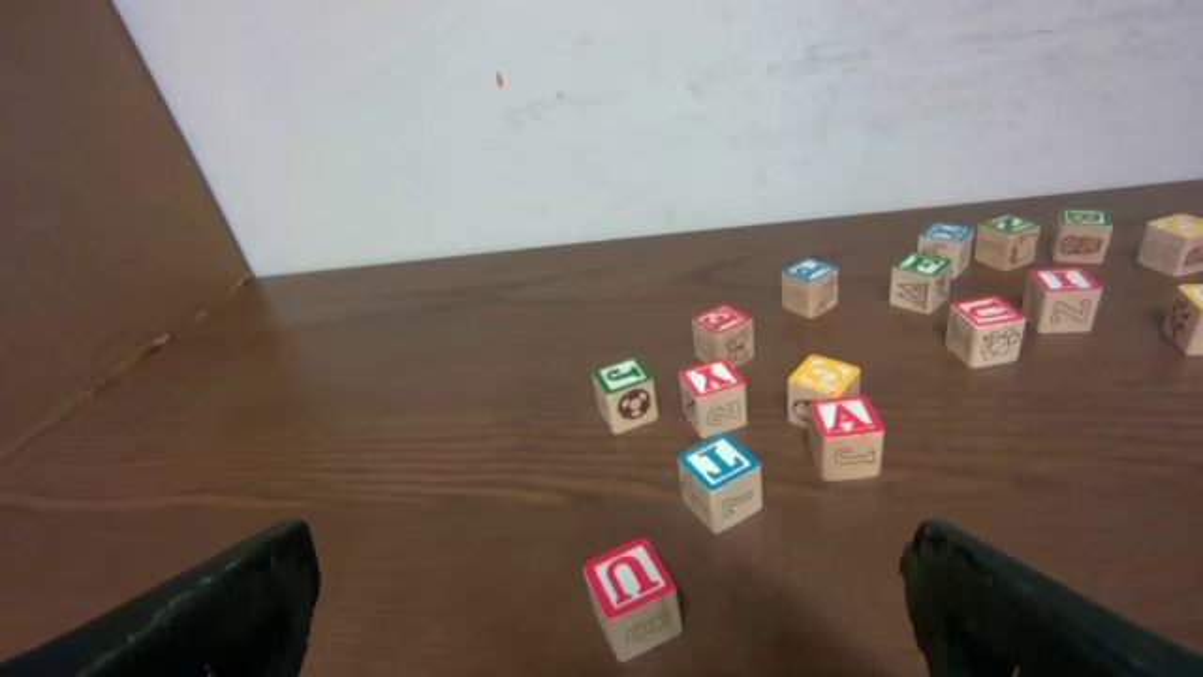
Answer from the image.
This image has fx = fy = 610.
Query: Rebuilding this photo as paper cutout layers, should the block at x=628, y=582 be placed behind the blue-faced cube at x=809, y=275? Return JSON.
Result: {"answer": "no"}
Query: If the arm must grab whichever item is horizontally nearer the left edge of the image, which does it take, the blue-faced cube at x=809, y=275 or the block at x=628, y=582? Return JSON.
Result: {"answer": "the block"}
Query: Would a depth camera at this viewpoint give the block at x=628, y=582 a lesser depth reading than the blue-faced cube at x=809, y=275? Return JSON.
Result: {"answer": "yes"}
